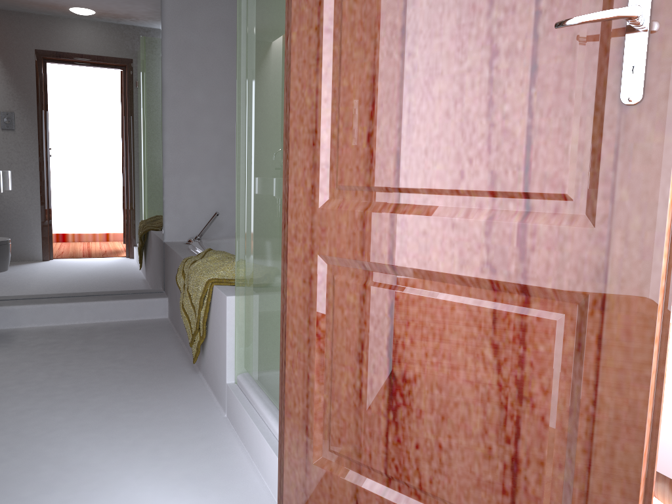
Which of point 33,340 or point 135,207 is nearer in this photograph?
point 33,340

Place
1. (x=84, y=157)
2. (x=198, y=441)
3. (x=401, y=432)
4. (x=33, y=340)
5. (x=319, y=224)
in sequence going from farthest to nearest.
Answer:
(x=84, y=157), (x=33, y=340), (x=198, y=441), (x=319, y=224), (x=401, y=432)

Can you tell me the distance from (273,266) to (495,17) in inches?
42.7

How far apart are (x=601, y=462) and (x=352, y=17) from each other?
0.81m

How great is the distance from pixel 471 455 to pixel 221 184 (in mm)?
3122

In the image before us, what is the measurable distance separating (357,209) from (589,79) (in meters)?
0.43

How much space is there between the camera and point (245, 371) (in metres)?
2.14

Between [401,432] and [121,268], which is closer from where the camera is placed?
[401,432]

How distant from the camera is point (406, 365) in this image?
1.00 metres

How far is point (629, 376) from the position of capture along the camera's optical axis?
0.76 metres

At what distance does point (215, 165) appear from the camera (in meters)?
3.77

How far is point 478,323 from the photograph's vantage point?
908 mm

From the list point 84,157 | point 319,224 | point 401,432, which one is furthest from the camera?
point 84,157

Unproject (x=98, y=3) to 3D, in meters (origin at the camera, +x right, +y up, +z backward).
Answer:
(-1.38, 1.44, -3.37)

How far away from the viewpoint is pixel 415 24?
0.94 meters

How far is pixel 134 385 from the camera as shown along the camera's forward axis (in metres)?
2.44

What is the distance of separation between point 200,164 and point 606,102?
3.24 metres

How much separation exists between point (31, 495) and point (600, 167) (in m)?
1.64

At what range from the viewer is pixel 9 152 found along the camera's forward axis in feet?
10.8

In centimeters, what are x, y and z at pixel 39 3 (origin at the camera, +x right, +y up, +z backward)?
(-166, 139, -325)

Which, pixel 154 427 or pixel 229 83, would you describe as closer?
pixel 154 427

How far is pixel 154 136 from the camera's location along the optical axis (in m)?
3.58

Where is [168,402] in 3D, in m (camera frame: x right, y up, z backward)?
(-0.65, -0.59, -2.26)
